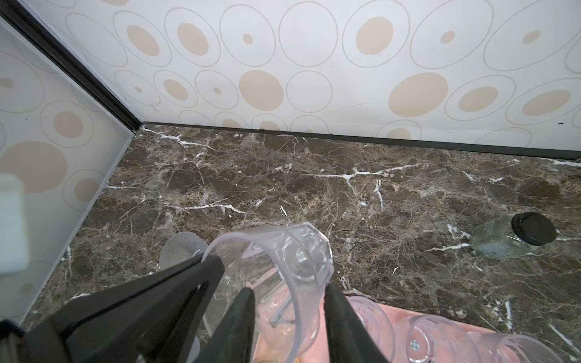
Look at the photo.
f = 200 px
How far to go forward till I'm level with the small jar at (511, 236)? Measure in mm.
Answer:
The small jar at (511, 236) is 166 mm ahead.
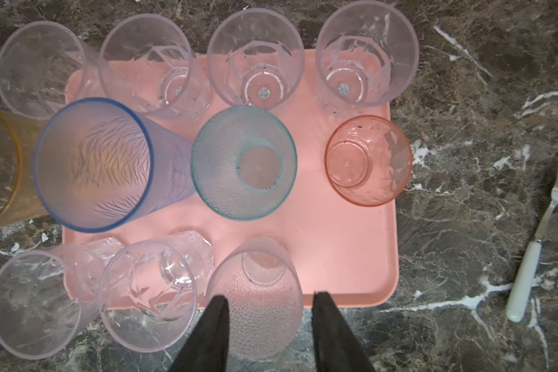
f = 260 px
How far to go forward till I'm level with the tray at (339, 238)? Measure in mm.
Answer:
The tray at (339, 238) is 163 mm ahead.
